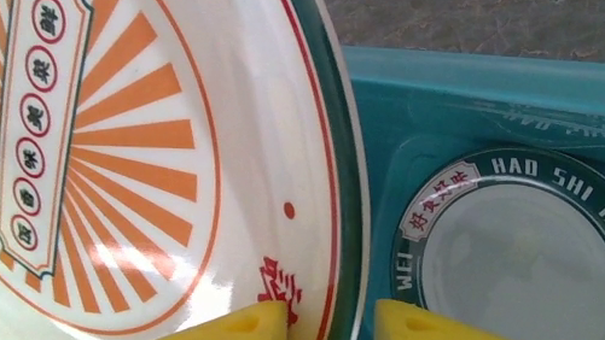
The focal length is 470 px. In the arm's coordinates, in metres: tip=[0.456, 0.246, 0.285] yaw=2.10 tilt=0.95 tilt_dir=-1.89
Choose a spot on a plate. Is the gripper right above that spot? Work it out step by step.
Plate: pixel (518, 244)
Going straight down, the gripper lands at: (340, 320)
Gap right in the picture ≈ -0.058 m, after correcting for the viewing angle (in raw pixels, the point is right of the landing spot)
Gap up in the picture ≈ 0.013 m
Picture right, in the arm's axes = (cos(yaw), sin(yaw)) = (cos(2.10), sin(2.10)) = (-0.505, 0.863)
Picture up, in the arm's axes = (-sin(yaw), cos(yaw)) = (-0.863, -0.505)
Move = gap right × picture right + gap up × picture up = -0.058 × (-0.505, 0.863) + 0.013 × (-0.863, -0.505) = (0.018, -0.057) m
Target = tip + move = (0.456, 0.246) + (0.018, -0.057) = (0.474, 0.189) m
Length of the move = √(0.018² + (-0.057)²) = 0.060 m
Lined up (within 0.02 m)? 0.060 ≥ 0.02, so no
